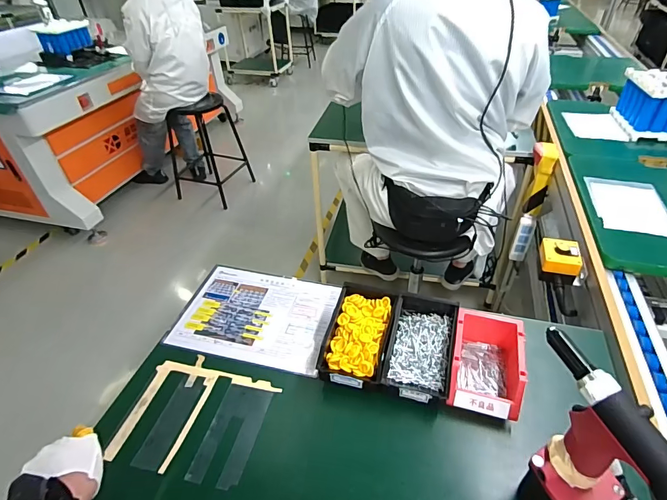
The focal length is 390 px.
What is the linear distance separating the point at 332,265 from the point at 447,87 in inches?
39.58

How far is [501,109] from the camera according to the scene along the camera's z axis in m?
0.934

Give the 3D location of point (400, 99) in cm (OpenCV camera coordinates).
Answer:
(16.5, -36.4, 93.6)

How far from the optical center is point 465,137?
3.224 feet

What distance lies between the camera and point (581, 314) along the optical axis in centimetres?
82.4

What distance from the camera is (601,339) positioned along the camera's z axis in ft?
2.257

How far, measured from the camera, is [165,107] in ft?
6.925

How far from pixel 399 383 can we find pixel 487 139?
70.7 centimetres

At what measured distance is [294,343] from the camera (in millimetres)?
718

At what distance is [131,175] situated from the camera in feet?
8.232

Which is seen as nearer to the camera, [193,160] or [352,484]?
[352,484]

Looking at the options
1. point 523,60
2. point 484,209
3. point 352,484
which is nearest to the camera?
point 352,484

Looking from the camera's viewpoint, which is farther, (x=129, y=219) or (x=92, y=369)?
(x=129, y=219)

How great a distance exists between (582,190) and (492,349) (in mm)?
591

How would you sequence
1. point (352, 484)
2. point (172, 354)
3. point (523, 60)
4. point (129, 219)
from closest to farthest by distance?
point (352, 484), point (172, 354), point (523, 60), point (129, 219)

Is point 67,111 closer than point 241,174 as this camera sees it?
Yes

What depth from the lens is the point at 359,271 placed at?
1.805 meters

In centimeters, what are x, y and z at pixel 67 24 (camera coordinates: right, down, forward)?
(-148.3, -126.3, 224.4)

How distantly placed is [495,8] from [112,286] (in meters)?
2.113

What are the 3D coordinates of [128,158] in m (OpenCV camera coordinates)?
(-1.248, -0.563, 2.439)

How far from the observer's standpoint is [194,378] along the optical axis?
2.199 ft

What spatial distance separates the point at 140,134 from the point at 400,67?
6.638 ft

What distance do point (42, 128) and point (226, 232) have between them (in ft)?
3.307
